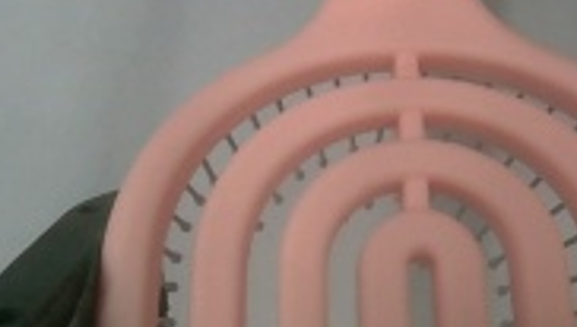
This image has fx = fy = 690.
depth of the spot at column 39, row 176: 8.2in
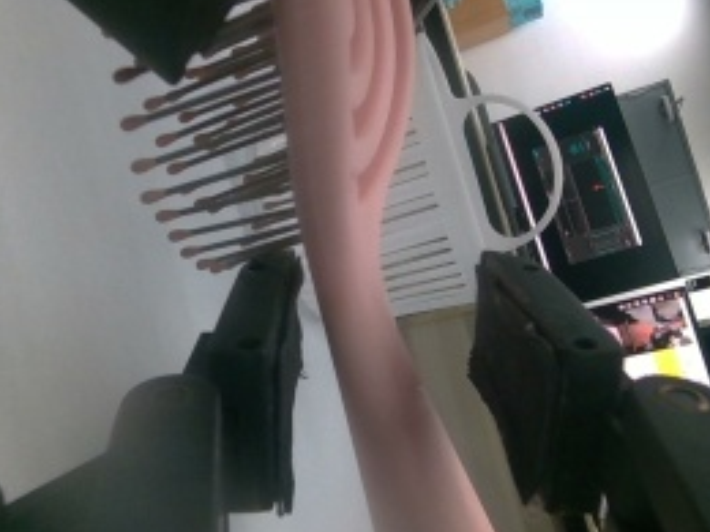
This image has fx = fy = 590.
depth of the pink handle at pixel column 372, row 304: 3.6in
